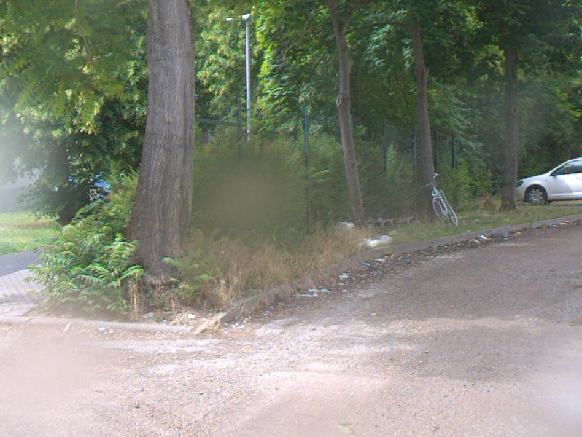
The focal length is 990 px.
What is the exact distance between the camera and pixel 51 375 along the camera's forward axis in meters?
7.21

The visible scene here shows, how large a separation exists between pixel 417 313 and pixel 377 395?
11.1 feet

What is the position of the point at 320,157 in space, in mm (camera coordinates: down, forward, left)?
(-961, 16455, -483)

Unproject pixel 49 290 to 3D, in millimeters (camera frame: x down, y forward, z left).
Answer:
(683, 9724, 2390)

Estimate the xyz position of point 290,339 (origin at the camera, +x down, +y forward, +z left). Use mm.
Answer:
(977, 8510, 12)

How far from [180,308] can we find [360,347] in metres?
1.89

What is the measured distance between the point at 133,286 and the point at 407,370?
3.12 metres

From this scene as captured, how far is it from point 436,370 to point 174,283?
3.07m

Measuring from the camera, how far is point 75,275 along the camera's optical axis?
9.31 m

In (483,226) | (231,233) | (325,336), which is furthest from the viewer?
(483,226)

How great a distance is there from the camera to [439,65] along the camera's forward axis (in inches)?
810

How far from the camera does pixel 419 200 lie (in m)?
23.8

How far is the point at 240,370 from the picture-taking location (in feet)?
24.3

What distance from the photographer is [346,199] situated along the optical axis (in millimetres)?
17304

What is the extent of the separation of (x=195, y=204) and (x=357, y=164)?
6.18 meters

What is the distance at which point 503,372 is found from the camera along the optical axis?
7285 mm

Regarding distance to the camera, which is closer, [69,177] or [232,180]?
[232,180]

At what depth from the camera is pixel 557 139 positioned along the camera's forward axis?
38257 mm

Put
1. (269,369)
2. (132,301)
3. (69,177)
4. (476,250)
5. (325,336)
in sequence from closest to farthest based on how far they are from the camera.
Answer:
(269,369)
(325,336)
(132,301)
(476,250)
(69,177)

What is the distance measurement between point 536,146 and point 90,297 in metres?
31.0

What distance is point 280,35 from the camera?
686 inches

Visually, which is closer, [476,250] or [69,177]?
[476,250]

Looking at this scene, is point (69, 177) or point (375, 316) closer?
point (375, 316)
